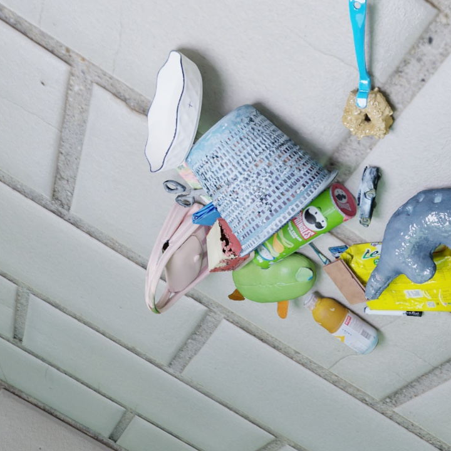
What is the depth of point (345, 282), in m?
1.148
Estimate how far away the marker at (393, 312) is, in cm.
125.8
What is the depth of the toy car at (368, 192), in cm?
102.8
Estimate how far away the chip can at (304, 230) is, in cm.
110.4
